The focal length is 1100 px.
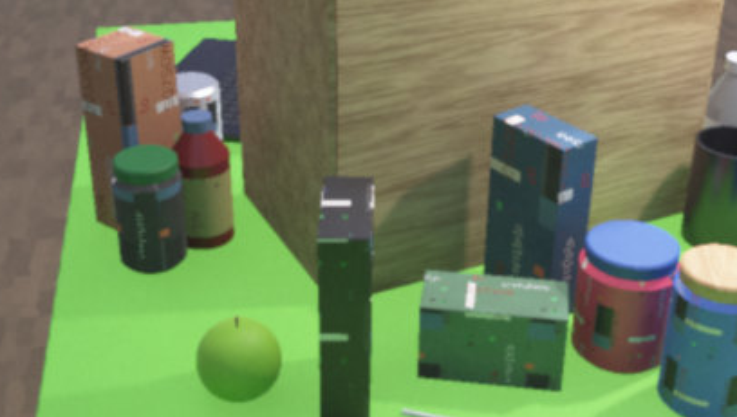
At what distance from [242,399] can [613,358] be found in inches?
12.33

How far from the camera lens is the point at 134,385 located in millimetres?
938

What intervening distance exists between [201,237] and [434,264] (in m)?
0.239

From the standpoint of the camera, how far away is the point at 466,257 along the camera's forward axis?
1.093 metres

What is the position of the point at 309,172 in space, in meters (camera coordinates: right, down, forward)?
(-0.055, -0.034, 1.026)

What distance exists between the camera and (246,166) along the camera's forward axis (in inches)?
47.38

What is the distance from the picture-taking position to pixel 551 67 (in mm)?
1033

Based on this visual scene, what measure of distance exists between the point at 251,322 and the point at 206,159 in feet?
0.764

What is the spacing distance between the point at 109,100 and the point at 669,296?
1.824 ft

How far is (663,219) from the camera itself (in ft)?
3.912

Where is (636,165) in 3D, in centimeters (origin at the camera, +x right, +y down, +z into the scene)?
(27.5, -4.5, 114.0)

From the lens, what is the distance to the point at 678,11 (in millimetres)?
1071

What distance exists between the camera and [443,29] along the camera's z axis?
960 millimetres

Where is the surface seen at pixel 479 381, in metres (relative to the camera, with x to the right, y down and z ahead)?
(0.093, 0.146, 0.943)

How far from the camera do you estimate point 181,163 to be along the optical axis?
108.5 cm

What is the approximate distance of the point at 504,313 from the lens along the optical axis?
0.908 meters
